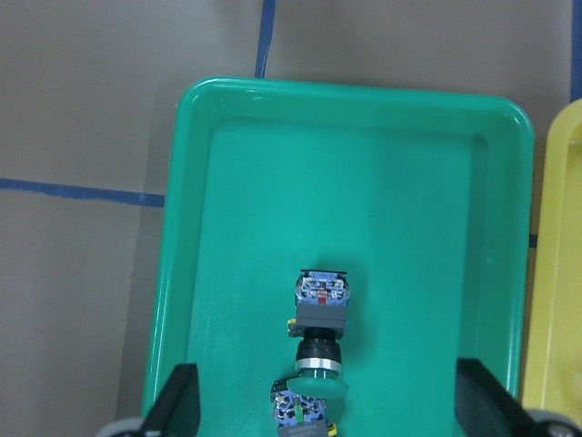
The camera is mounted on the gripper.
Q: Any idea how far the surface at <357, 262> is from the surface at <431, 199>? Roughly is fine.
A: In the real scene, the surface at <357, 262> and the surface at <431, 199> are separated by 7 cm, point to point.
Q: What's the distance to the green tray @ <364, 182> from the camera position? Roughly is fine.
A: The green tray @ <364, 182> lies at roughly 32 cm from the camera.
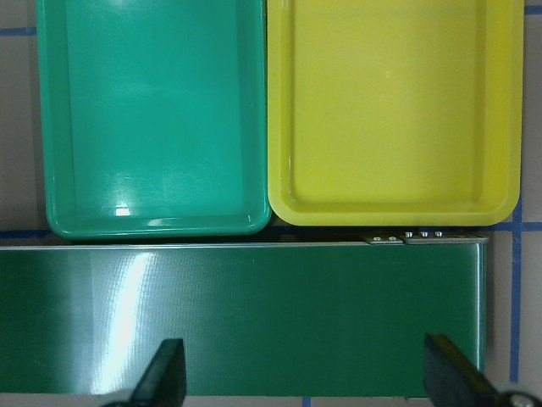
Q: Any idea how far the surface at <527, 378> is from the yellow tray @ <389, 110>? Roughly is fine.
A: In the real scene, the surface at <527, 378> and the yellow tray @ <389, 110> are separated by 35 cm, point to point.
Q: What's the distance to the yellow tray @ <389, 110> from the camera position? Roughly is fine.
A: The yellow tray @ <389, 110> lies at roughly 44 cm from the camera.
